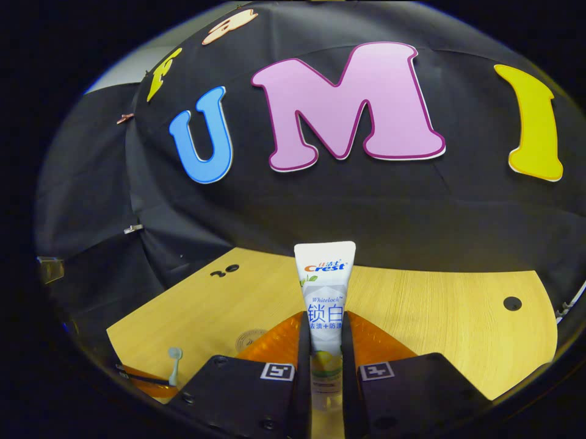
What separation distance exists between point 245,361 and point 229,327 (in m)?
0.414

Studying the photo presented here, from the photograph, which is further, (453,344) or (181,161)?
(181,161)

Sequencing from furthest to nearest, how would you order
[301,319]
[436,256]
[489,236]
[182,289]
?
[182,289], [436,256], [489,236], [301,319]

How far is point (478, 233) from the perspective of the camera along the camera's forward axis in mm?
280

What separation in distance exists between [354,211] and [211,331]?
477 mm

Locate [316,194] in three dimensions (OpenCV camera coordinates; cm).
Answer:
(5.2, -6.4, 44.0)

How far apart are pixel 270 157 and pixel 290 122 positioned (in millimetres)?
104

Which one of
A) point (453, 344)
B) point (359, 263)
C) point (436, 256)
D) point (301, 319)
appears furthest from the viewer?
point (359, 263)

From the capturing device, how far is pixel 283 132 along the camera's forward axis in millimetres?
380

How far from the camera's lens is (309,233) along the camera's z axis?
1.736ft

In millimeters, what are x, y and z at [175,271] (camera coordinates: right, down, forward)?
(-620, 289, 855)

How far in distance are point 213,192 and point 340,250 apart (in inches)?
23.01

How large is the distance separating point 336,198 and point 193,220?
669 mm

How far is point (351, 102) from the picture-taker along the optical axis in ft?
0.942

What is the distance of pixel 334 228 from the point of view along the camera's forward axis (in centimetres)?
47.5

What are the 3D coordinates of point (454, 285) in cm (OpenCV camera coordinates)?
(37.6, 18.0, 32.4)

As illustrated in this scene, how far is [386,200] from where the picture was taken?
1.194 feet

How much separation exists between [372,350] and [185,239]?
3.134 ft

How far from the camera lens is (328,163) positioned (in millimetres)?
379

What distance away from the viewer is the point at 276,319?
1.318ft

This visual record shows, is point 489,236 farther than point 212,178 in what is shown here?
No

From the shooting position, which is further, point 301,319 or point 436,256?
point 436,256

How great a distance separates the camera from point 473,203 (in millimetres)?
262
